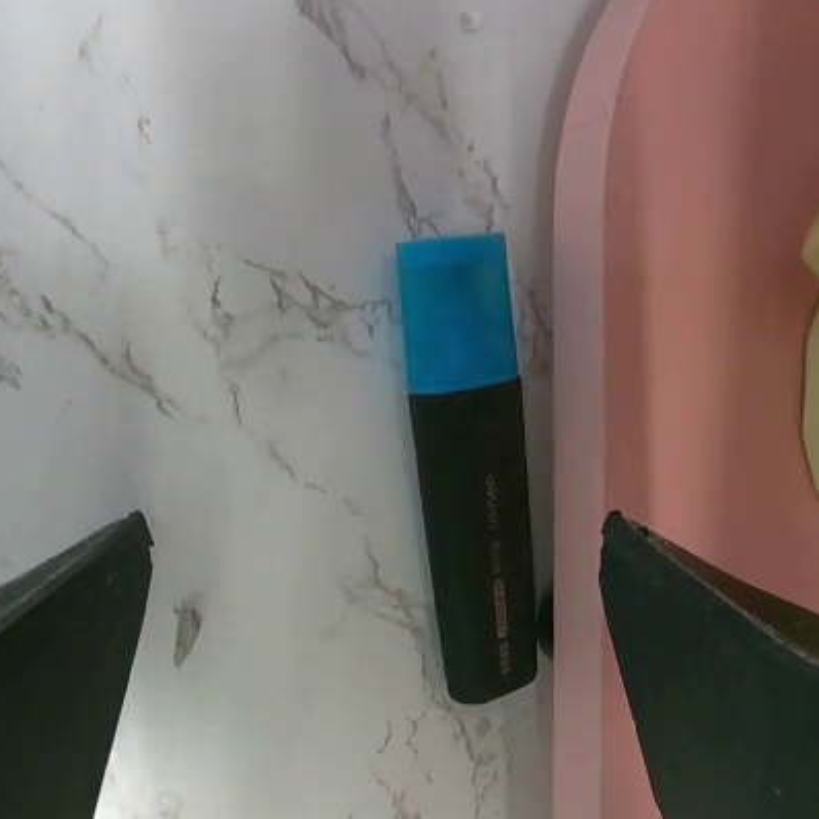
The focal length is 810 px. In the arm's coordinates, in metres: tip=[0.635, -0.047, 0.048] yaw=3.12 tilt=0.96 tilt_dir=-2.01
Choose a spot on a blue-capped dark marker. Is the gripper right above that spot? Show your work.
Blue-capped dark marker: at (459, 340)
Going straight down, the gripper lands at: (309, 520)
Error right in the image ≈ 0.028 m
Error up in the image ≈ 0.039 m
Image right, in the arm's axes = (cos(yaw), sin(yaw)) = (cos(3.12), sin(3.12)) = (-1.000, 0.022)
Image up, in the arm's axes = (-sin(yaw), cos(yaw)) = (-0.022, -1.000)
Move = error right · image right + error up · image up = 0.028 · (-1.000, 0.022) + 0.039 · (-0.022, -1.000) = (-0.029, -0.038) m
New position = tip + move = (0.635, -0.047) + (-0.029, -0.038) = (0.606, -0.085) m
Length of the move = √((-0.029)² + (-0.038)²) = 0.048 m
Lined up (within 0.02 m)? 0.048 ≥ 0.02, so no
